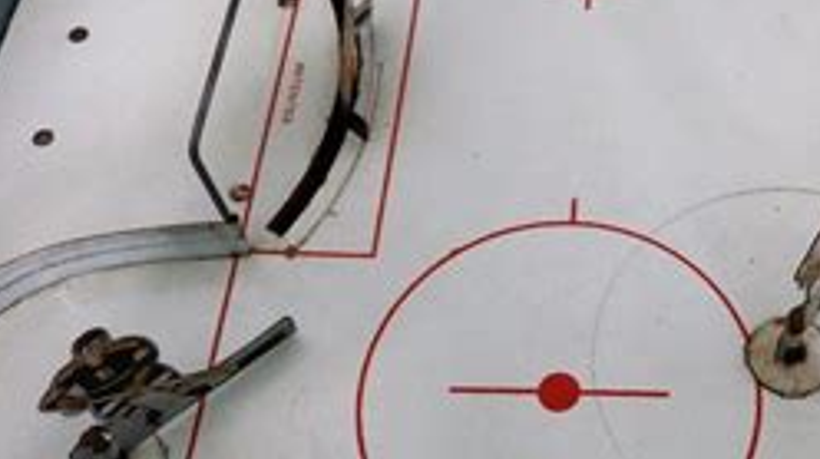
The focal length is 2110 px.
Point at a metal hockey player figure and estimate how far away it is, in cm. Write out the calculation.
Pixel: (133, 407)
Endpoints: (71, 454), (289, 318)
Span in the image = sqrt((289 - 71)**2 + (454 - 318)**2) = 257 px
Actual span ~ 8.5 cm
Distance = focal length * actual span / span in the image = 2110 * 8.5 / 257 = 69.8 cm
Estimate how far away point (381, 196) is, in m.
0.768
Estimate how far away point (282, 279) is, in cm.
74.8
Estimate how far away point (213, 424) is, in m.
0.718
